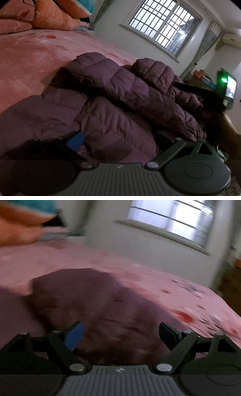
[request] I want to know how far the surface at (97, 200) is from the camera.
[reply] 206 cm
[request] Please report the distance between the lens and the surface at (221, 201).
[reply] 158 cm
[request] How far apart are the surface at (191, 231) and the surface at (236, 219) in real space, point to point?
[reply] 88 cm
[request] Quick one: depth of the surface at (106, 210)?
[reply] 214 cm
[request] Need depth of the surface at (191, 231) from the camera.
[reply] 210 cm
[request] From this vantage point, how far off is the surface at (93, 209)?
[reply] 216 cm
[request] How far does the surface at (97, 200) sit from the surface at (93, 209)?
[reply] 18 cm
